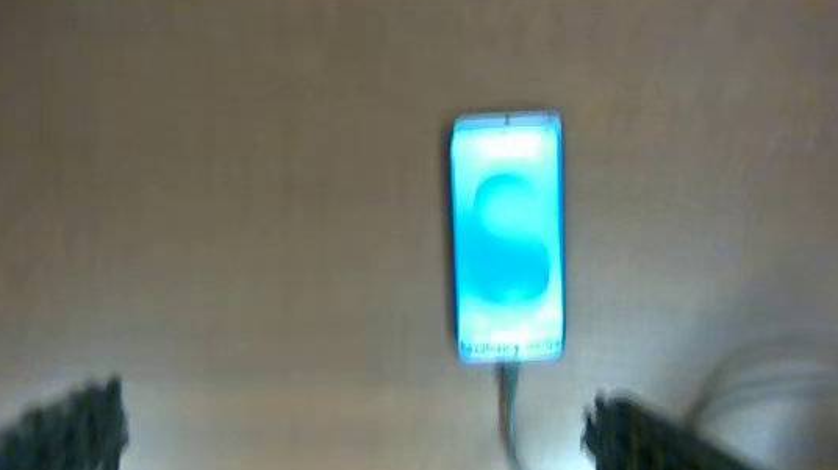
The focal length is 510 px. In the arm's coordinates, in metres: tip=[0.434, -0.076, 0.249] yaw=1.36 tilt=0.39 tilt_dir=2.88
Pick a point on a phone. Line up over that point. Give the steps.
Phone: pixel (507, 145)
Spot straight below the gripper: (357, 260)
Gap right in the picture ≈ 0.100 m
Gap up in the picture ≈ 0.080 m
Picture right, in the arm's axes = (cos(yaw), sin(yaw)) = (cos(1.36), sin(1.36)) = (0.209, 0.978)
Picture up, in the arm's axes = (-sin(yaw), cos(yaw)) = (-0.978, 0.209)
Move = gap right × picture right + gap up × picture up = 0.100 × (0.209, 0.978) + 0.080 × (-0.978, 0.209) = (-0.057, 0.115) m
Target = tip + move = (0.434, -0.076) + (-0.057, 0.115) = (0.377, 0.039) m
Distance to move = √((-0.057)² + 0.115²) = 0.128 m
Lined up before moving (within 0.02 m)? 0.128 ≥ 0.02, so no
